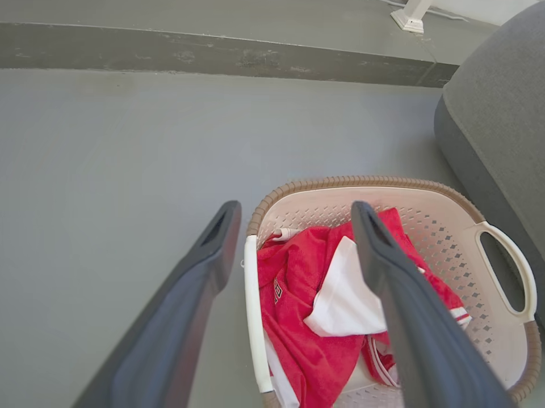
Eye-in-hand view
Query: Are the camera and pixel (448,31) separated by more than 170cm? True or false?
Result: false
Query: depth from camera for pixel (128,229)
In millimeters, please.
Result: Somewhere near 351mm.
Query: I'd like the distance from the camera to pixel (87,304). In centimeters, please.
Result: That's 30.5cm.
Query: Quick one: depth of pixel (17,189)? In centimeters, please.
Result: 33.9cm.
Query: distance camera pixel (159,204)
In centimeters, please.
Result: Somewhere near 37.4cm.
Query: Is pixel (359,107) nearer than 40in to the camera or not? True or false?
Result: true
